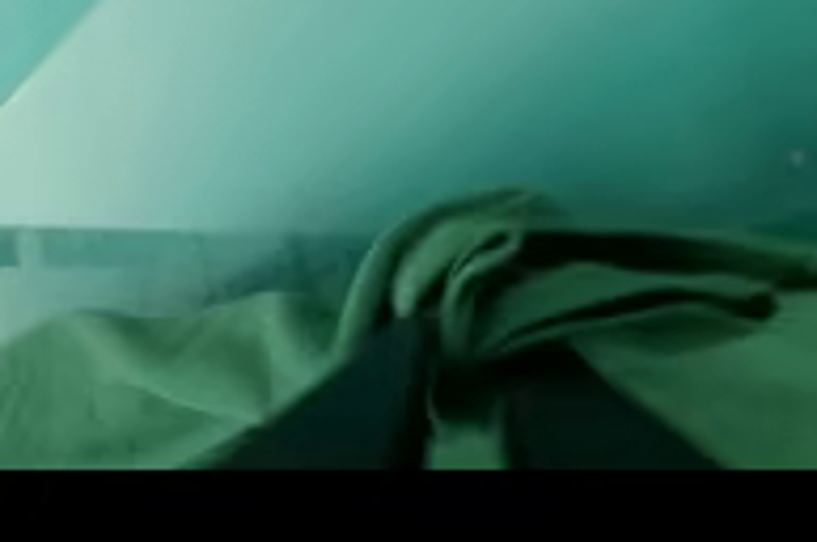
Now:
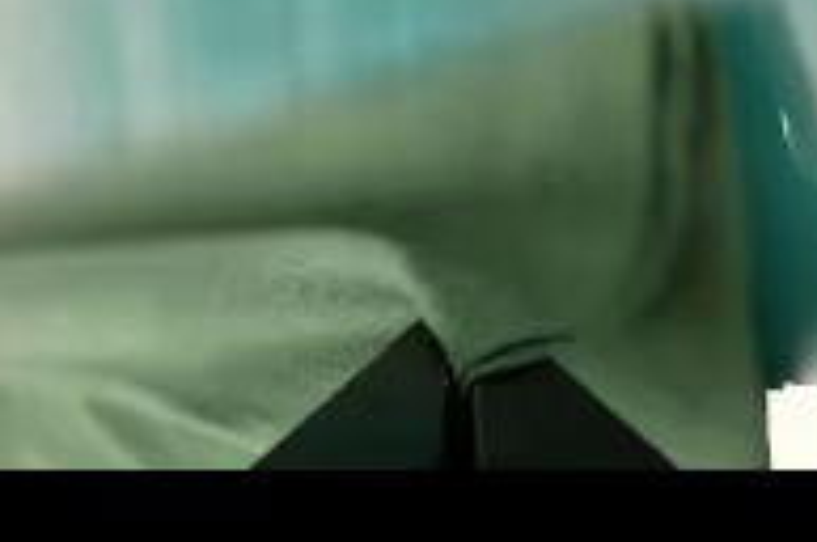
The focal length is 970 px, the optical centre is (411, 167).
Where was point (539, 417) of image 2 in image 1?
on the gripper
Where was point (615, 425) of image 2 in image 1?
on the gripper
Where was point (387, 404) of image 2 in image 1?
on the gripper
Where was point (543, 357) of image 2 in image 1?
on the gripper
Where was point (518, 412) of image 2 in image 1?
on the gripper
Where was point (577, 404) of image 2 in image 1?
on the gripper
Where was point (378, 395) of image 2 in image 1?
on the gripper
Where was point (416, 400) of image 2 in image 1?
on the gripper
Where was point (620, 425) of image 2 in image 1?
on the gripper
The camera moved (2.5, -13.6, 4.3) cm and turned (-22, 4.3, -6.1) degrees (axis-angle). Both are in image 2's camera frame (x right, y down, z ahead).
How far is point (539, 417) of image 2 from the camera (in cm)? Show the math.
In image 1: it moves with the camera, so can't triangulate
Depth by eye ≈ 11.6 cm
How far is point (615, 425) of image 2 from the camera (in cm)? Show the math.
In image 1: it moves with the camera, so can't triangulate
Depth by eye ≈ 11.4 cm
